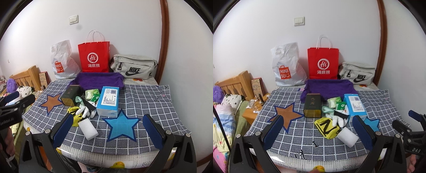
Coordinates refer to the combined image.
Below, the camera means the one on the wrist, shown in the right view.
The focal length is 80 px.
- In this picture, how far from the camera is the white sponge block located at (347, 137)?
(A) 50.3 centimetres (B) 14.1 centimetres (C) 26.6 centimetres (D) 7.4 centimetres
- (C)
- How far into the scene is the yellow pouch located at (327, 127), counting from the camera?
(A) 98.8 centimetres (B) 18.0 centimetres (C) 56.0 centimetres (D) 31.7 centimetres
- (D)
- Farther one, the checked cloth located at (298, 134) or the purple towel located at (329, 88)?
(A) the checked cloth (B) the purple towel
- (B)
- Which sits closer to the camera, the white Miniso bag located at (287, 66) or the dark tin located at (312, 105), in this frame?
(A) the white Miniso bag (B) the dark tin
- (B)
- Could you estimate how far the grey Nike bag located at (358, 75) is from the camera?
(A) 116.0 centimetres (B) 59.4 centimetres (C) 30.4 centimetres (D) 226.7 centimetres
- (B)
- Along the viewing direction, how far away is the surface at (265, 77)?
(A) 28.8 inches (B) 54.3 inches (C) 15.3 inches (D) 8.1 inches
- (A)
